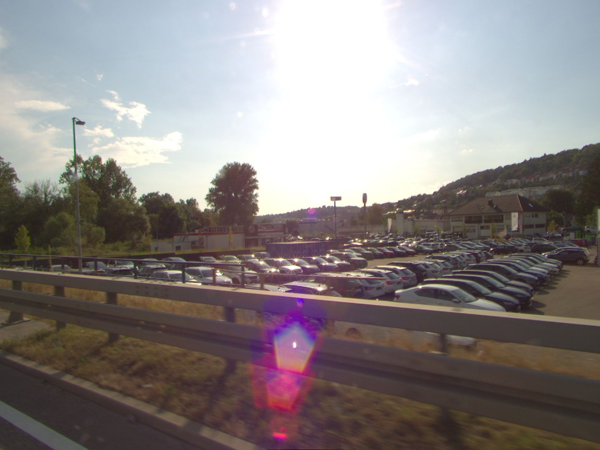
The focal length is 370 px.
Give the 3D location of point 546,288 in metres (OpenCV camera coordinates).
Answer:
(16.88, 4.16, 25.04)

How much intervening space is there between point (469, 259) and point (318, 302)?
24.1 m

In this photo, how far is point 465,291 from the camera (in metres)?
18.3

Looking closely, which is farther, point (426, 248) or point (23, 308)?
point (426, 248)

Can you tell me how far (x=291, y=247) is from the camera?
41611 mm

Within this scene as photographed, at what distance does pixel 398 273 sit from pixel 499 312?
9.33 metres

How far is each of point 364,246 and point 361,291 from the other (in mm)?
40249

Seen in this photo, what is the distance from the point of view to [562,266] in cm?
3456

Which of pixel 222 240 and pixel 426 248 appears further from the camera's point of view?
pixel 222 240

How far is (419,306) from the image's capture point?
15.9 meters

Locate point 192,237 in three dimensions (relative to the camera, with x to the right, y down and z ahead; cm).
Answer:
(-2288, 270, 7879)

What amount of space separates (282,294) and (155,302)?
1081cm

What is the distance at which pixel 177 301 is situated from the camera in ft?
12.5

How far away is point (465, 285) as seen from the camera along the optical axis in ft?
56.5

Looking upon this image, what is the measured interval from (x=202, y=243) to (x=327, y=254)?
37.3 meters

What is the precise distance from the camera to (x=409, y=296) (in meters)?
16.4

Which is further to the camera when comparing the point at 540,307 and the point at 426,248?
the point at 426,248

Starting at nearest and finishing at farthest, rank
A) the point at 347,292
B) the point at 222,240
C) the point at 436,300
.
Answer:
1. the point at 436,300
2. the point at 347,292
3. the point at 222,240

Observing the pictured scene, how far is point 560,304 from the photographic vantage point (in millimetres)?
19705

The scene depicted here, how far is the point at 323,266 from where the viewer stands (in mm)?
32478

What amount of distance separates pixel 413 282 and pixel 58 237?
64133mm

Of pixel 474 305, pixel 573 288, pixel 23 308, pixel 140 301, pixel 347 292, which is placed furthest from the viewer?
pixel 573 288

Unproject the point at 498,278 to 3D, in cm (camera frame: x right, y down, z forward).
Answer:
(1118, 292, 2065)
